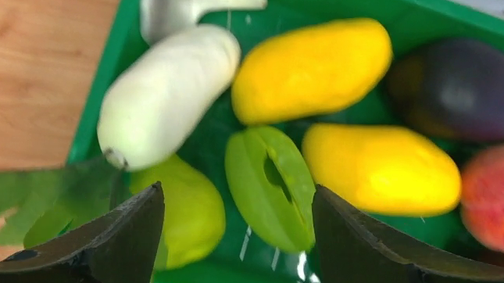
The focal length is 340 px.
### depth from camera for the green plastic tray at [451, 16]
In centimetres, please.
about 22.8 cm

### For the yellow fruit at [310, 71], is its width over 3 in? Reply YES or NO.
NO

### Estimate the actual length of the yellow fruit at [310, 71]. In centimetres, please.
about 11.6 cm

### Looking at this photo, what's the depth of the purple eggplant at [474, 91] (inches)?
about 8.6 in

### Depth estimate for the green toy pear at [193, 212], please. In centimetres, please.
about 20.9 cm

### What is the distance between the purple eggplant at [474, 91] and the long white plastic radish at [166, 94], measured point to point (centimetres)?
about 19.6 cm

